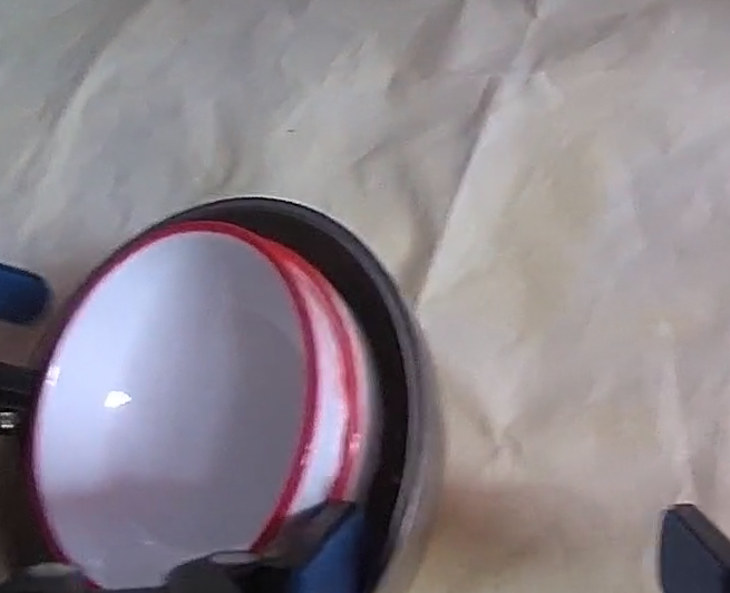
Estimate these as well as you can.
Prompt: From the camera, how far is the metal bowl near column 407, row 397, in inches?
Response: Around 5.9 inches.

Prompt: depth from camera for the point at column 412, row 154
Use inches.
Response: Around 10.1 inches.

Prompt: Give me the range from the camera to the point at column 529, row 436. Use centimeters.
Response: Around 20.1 centimeters.

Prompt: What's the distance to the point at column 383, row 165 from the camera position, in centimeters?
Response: Around 26.0 centimeters.

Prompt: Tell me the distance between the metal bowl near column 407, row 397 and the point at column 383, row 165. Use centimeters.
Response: Around 12.5 centimeters.

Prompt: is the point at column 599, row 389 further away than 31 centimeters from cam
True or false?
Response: False.

